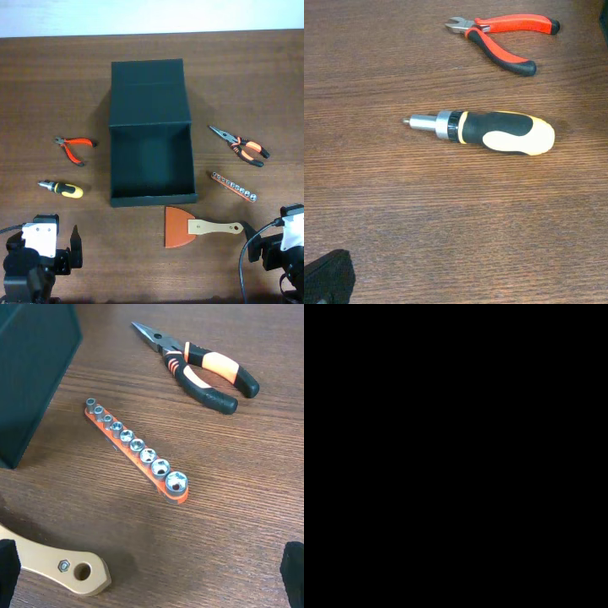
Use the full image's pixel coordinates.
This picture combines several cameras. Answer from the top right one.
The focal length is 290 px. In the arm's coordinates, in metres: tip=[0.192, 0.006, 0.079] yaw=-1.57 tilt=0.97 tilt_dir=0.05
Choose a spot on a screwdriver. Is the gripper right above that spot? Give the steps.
Screwdriver: at (485, 131)
Where the gripper would land: (500, 292)
Gap right in the image: about -0.008 m
Gap up in the image: about 0.100 m
Image right, in the arm's axes = (cos(yaw), sin(yaw)) = (cos(-1.57), sin(-1.57)) = (0.001, -1.000)
Image up, in the arm's axes = (-sin(yaw), cos(yaw)) = (1.000, 0.001)
Move = gap right * image right + gap up * image up = -0.008 * (0.001, -1.000) + 0.100 * (1.000, 0.001) = (0.100, 0.008) m
New position = tip + move = (0.192, 0.006) + (0.100, 0.008) = (0.292, 0.014) m
Length of the move = sqrt(0.100^2 + 0.008^2) = 0.100 m
Lined up (within 0.02 m)? 0.100 >= 0.02, so no
